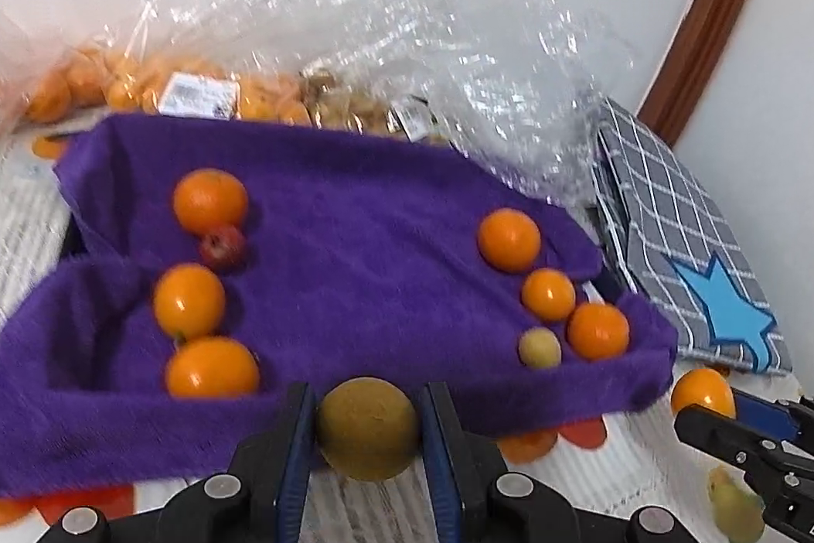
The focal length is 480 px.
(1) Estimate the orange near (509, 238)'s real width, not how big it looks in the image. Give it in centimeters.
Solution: roughly 4.3 cm
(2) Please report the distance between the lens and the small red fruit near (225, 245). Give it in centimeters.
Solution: Its depth is about 23.0 cm.
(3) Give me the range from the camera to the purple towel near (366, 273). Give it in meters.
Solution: 0.273 m.
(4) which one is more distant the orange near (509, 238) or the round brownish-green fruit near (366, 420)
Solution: It's the orange.
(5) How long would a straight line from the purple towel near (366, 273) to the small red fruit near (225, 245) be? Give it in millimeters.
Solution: approx 83 mm
